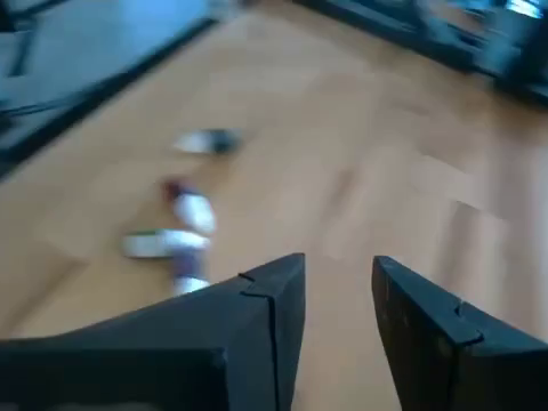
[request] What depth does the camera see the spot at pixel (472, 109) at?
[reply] 408 millimeters
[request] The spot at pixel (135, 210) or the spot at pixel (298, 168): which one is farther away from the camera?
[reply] the spot at pixel (298, 168)
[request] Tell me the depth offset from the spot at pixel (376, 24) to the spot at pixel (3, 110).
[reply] -182 millimeters
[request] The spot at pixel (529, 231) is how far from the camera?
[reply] 309 millimeters
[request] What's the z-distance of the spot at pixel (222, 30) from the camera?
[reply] 439 millimeters
